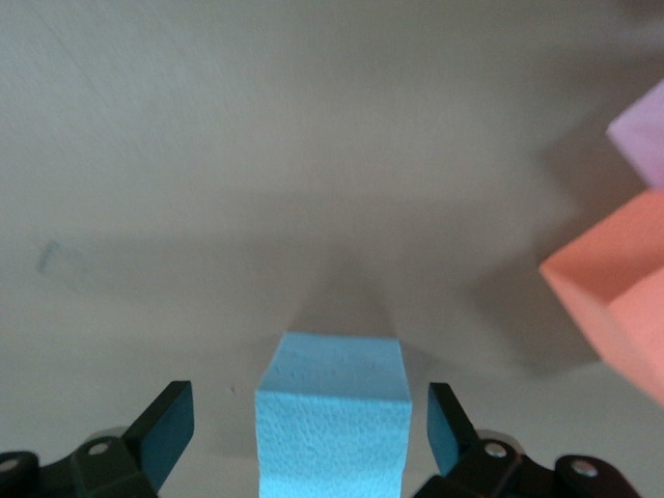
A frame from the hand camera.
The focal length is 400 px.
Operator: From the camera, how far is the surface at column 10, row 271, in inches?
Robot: It's roughly 8 in from the lens.
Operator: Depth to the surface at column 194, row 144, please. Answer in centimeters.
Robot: 19 cm, roughly.
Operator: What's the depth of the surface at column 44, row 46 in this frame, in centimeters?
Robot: I'd estimate 19 cm.
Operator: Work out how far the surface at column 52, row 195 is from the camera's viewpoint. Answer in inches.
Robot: The depth is 8 in.
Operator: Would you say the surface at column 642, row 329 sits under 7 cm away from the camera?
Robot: No.
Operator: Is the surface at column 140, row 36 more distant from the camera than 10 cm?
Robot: Yes.
